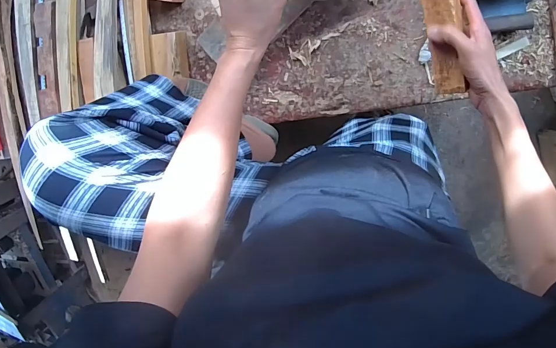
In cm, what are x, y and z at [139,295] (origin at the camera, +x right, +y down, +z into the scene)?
(-11.0, 10.0, 25.9)

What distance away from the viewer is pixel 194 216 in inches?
12.73

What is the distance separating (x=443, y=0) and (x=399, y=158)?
20.7 cm

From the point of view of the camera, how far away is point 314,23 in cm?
56.6

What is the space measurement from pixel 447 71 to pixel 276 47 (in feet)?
1.04

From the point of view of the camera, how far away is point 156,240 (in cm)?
30.2

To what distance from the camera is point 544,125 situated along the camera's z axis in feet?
3.41

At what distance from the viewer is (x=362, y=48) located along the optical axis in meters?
0.56

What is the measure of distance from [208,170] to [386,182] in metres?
0.18

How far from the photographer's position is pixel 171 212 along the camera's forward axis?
1.053 ft

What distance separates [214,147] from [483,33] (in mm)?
330

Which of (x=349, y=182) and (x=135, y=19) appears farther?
(x=135, y=19)

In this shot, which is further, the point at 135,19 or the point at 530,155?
the point at 135,19

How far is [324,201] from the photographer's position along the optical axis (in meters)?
0.34

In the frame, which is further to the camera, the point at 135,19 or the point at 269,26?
the point at 135,19

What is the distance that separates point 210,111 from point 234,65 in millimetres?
53

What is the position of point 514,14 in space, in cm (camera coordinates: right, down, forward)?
(38.6, -24.7, 44.6)

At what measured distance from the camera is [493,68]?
0.33 m

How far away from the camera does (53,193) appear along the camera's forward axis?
305mm

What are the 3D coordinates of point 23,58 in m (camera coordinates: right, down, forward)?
(-0.697, -0.271, 0.749)

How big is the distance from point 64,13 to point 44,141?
0.54 metres
